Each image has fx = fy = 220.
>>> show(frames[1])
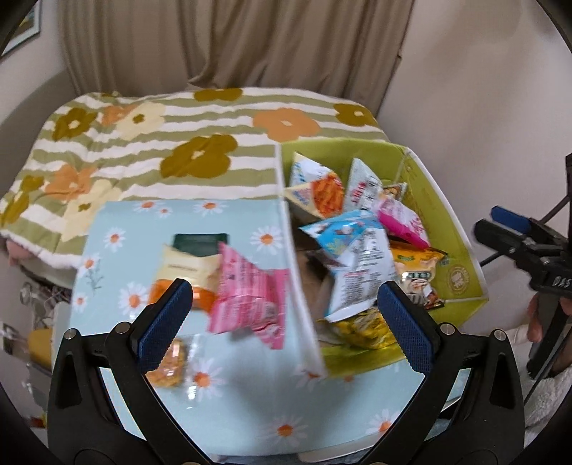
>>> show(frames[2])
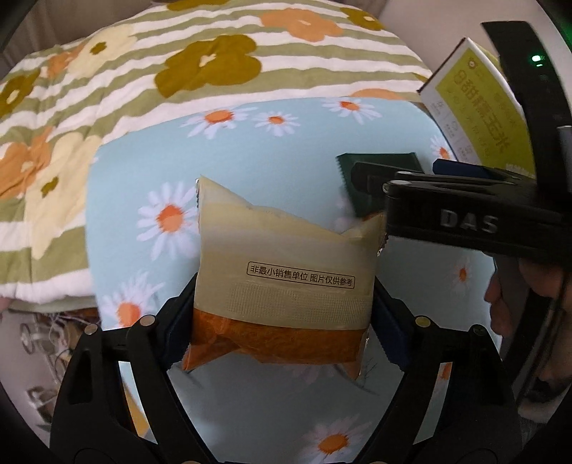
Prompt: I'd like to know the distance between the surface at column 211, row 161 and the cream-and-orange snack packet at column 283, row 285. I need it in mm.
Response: 108

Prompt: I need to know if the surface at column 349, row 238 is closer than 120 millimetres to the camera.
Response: yes

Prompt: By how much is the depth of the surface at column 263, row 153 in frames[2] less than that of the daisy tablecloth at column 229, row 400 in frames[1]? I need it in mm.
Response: 51

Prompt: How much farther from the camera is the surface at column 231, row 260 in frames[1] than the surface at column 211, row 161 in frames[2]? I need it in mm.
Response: 109

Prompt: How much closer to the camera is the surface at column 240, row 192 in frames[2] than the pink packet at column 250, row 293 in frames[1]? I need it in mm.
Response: 89

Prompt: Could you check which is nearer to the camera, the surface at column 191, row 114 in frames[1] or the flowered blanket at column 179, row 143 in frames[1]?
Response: flowered blanket at column 179, row 143 in frames[1]

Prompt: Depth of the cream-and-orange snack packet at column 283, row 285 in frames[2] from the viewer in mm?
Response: 81

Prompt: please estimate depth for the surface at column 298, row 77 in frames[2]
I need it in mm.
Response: 445

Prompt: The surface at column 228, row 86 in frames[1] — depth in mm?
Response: 1137

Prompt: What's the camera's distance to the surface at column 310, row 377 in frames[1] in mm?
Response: 244

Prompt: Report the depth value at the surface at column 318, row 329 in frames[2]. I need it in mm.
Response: 78

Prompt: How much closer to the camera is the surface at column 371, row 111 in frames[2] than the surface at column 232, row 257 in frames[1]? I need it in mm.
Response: 59

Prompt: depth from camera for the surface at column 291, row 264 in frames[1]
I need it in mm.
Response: 208

